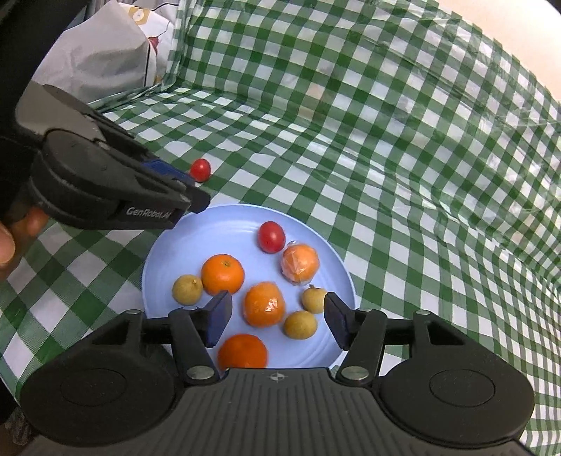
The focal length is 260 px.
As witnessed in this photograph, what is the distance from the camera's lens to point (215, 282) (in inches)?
8.56

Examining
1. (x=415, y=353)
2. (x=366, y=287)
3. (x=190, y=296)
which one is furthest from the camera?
(x=366, y=287)

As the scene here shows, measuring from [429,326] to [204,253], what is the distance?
22.1 cm

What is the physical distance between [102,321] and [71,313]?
1.35 inches

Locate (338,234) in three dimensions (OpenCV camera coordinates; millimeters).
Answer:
(79, -1, 339)

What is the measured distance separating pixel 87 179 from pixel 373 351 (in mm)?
105

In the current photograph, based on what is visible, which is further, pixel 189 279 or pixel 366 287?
pixel 366 287

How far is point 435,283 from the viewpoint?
0.329m

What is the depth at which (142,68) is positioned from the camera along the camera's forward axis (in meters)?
0.441

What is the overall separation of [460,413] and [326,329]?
0.678 feet

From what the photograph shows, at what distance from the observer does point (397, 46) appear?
393 millimetres

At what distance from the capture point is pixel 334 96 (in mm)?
490

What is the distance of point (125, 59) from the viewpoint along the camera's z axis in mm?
375

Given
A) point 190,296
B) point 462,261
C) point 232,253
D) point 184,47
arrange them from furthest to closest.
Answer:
point 184,47, point 462,261, point 232,253, point 190,296

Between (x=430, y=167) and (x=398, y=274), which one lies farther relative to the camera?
(x=430, y=167)

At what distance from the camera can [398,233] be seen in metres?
0.376

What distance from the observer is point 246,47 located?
477 mm

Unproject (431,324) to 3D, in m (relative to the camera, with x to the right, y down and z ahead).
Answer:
(0.054, 0.032, 0.078)

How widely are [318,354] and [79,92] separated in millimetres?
545

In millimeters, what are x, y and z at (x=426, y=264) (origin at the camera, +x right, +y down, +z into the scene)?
(224, 44, 349)

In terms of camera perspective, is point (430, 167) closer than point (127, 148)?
No

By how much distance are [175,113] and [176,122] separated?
4.2 centimetres

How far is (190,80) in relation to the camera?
54.4 cm
